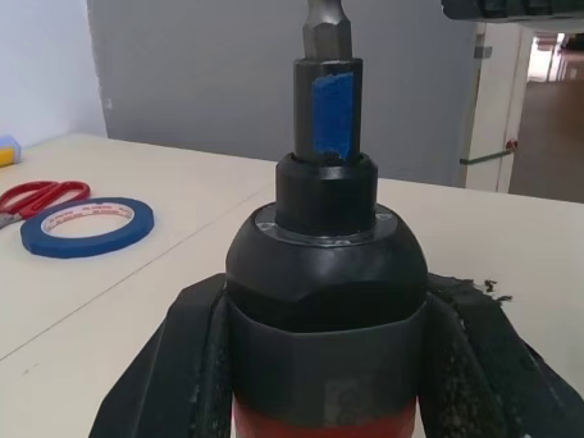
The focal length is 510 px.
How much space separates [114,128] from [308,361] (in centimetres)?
77.7

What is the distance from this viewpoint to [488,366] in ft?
0.213

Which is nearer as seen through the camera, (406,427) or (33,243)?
(406,427)

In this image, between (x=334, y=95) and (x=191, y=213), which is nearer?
(x=334, y=95)

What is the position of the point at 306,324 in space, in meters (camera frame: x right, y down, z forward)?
(0.002, 0.015, 0.073)

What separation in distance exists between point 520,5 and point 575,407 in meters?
0.106

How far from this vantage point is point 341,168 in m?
0.076

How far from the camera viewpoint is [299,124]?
7.7cm

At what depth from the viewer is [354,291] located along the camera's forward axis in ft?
0.237

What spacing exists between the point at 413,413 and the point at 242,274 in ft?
0.127

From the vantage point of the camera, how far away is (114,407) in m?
0.063

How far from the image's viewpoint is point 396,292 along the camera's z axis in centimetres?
7.4

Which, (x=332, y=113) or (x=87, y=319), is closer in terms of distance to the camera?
(x=332, y=113)

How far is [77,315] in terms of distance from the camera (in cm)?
30.6

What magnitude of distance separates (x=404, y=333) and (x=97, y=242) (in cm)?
34.9

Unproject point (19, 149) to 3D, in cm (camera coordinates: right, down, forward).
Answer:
(-33.6, -8.7, 61.6)

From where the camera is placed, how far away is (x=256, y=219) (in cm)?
8.3

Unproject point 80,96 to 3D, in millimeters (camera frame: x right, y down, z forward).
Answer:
(-312, -180, 742)

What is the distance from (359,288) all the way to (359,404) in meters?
0.019

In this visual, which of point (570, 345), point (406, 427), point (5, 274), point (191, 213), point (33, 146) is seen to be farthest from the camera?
point (33, 146)

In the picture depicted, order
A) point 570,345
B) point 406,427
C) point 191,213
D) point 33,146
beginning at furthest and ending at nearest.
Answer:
point 33,146 → point 191,213 → point 570,345 → point 406,427

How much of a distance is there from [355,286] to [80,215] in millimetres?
415

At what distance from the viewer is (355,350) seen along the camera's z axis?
0.074 m
